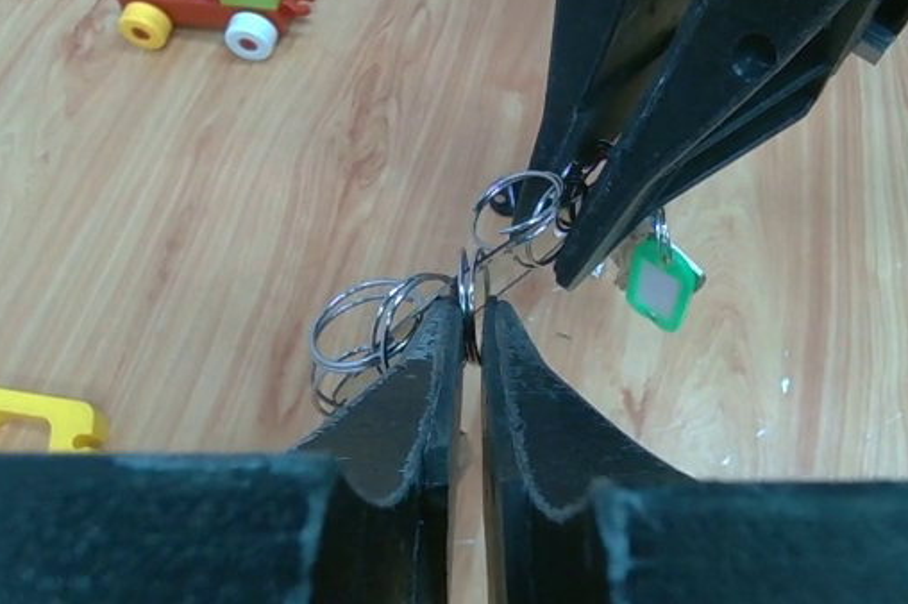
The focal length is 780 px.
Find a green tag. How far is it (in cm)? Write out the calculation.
Location: (664, 279)
Edges: (629, 266), (691, 299)
Size in pixels = √((691 - 629)² + (299 - 266)²) = 70 px
Real size ≈ 2.2 cm
Distance from the camera = focal length × real size / size in pixels = 780 × 2.2 / 70 = 24.5 cm
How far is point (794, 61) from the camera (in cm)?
16.6
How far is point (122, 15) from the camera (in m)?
0.435
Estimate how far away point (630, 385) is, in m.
0.355
